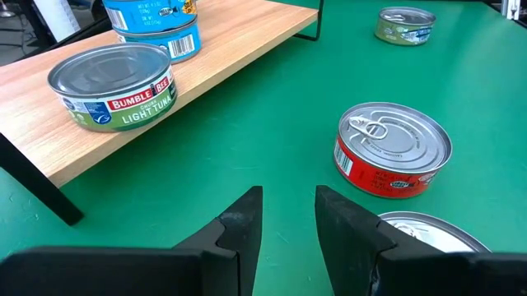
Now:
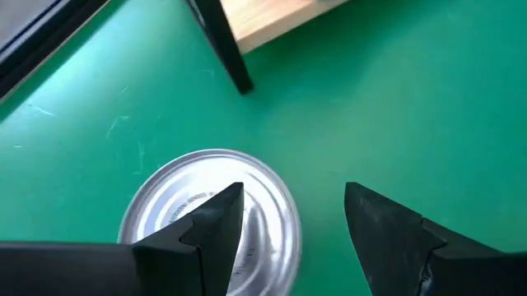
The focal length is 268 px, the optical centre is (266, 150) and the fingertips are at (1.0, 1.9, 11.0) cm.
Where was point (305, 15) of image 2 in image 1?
[112, 146]
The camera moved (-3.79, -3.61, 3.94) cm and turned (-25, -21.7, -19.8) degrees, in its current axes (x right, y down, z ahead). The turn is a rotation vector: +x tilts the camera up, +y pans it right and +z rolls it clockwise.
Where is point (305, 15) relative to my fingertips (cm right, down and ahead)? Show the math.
Match in image 1: (112, 146)
Lens distortion: small
Without the rotation = (112, 146) rotated by (25, 21.7, 19.8) degrees = (246, -8)
Shift in x = 246 - 305 = -59 px
Pixels from centre = 246 - 266 = -20 px
Depth = (focal length * move right - pixels from centre * move ahead) / shift = (268 * (-3.79) - (-20) * 3.94) / (-59) = (-1015.72 - (-78.8)) / (-59) = -936.92 / (-59) = 15.9 cm
Right of the camera = (x - centre x) * depth / focal length = (305 - 266) * 15.9 / 268 = 2.3 cm
Down from the camera = (y - centre y) * depth / focal length = (15 - 150) * 15.9 / 268 = -8.0 cm
From the fingertips = (right, down, depth) - fingertips = (2.3, -8.0, 15.9) - (1.0, 1.9, 11.0) = (1.3, -9.9, 4.9) cm
If I closed now, would that point be between the fingertips? no
